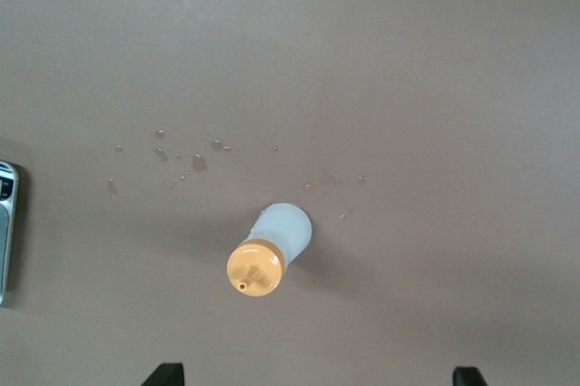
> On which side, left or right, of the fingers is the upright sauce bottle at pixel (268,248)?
Left.
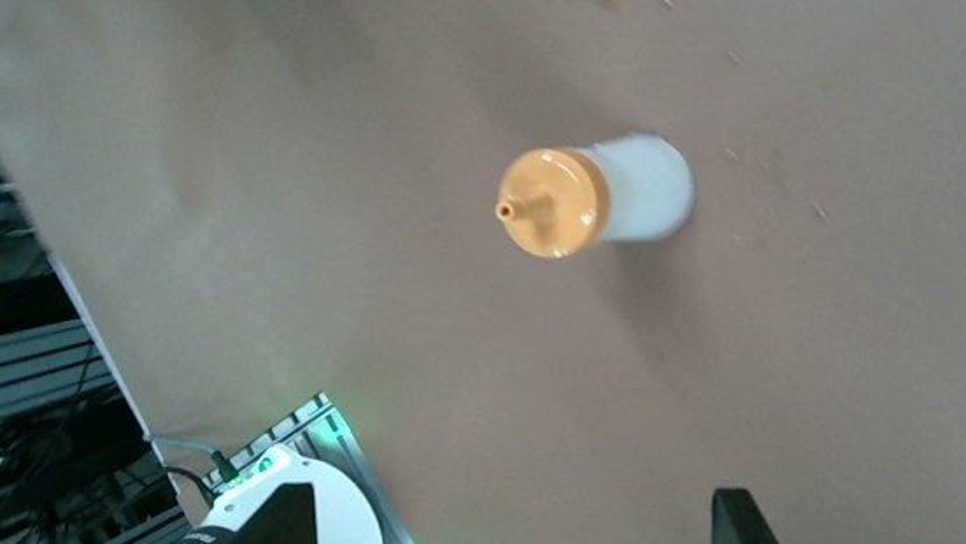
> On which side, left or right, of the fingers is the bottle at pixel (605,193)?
Right.
